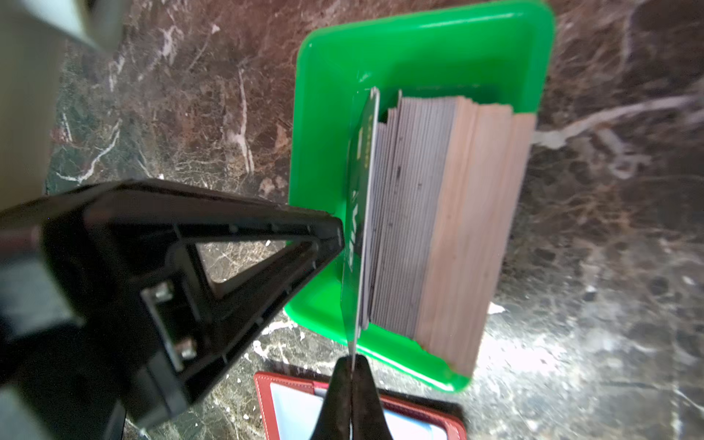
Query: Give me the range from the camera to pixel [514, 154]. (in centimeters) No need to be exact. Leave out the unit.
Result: 8
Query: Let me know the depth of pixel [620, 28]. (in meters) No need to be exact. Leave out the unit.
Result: 0.09
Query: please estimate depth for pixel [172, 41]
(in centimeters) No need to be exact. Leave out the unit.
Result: 22
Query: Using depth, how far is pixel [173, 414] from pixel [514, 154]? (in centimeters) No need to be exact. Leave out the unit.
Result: 13
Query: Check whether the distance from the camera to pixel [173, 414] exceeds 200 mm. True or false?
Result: False
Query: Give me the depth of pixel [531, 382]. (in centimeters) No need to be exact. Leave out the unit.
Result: 12
